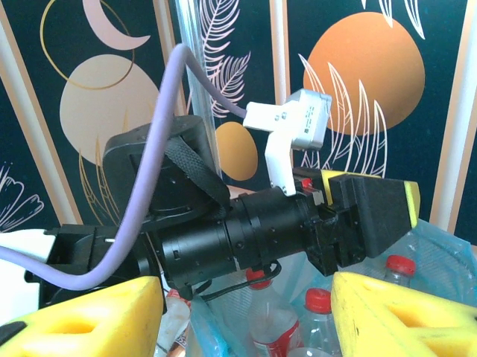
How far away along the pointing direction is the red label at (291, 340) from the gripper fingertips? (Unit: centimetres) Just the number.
15.9
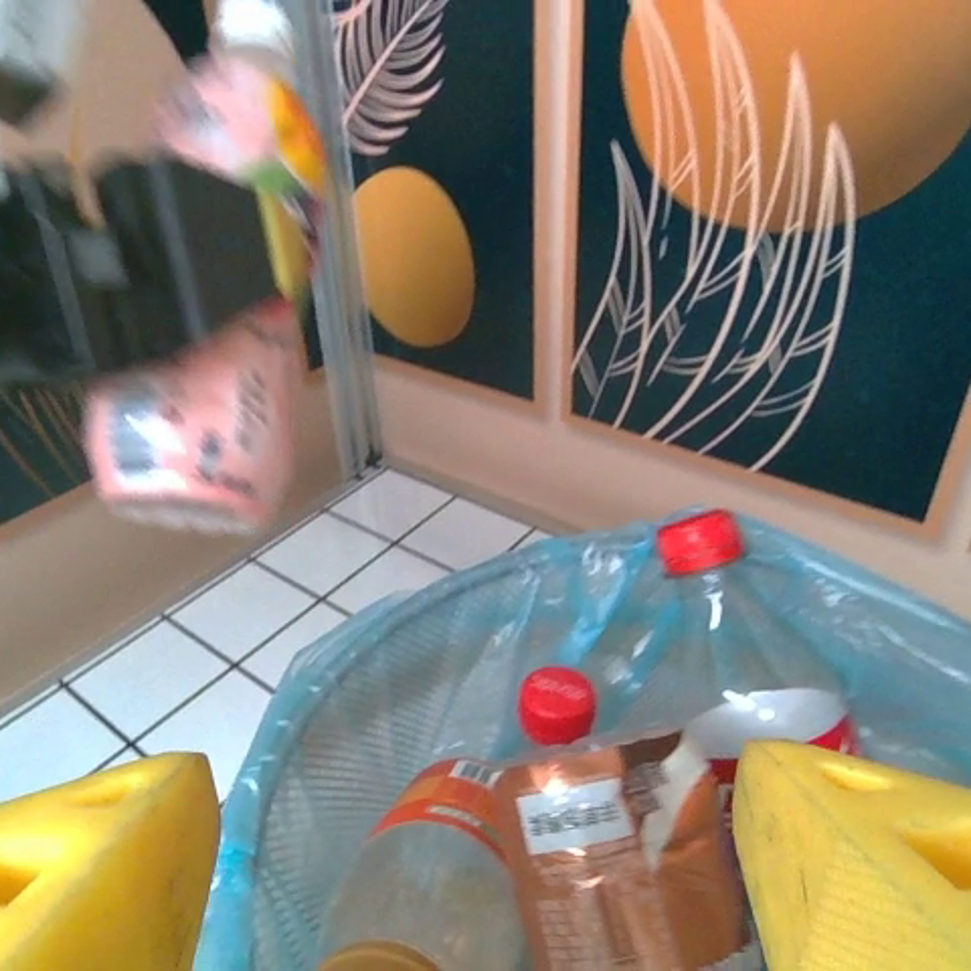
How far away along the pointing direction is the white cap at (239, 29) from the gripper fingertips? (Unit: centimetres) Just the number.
28.0
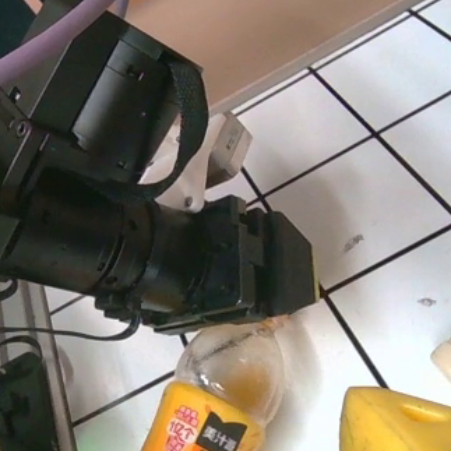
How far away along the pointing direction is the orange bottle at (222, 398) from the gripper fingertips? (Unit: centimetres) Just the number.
15.5
